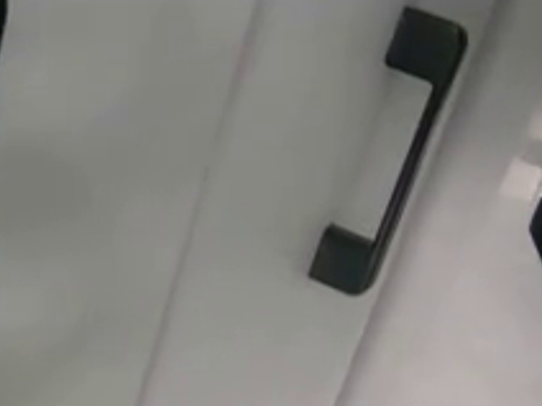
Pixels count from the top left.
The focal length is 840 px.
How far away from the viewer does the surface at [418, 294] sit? In camera coordinates, the surface at [418, 294] has a depth of 475 mm.
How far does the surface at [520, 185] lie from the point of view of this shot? In camera coordinates, the surface at [520, 185] has a depth of 450 mm.
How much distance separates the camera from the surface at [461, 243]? From the lens, the surface at [461, 243] is about 463 mm away.
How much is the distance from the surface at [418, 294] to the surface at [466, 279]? The distance of the surface at [418, 294] from the surface at [466, 279] is about 28 mm.
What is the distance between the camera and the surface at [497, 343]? Along the camera's viewing axis, the surface at [497, 343] is 464 mm out.
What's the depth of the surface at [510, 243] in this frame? The surface at [510, 243] is at a depth of 457 mm.
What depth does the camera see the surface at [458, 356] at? From the lens, the surface at [458, 356] is about 472 mm away.
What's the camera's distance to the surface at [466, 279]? Relative to the camera, the surface at [466, 279] sits at a depth of 464 mm.
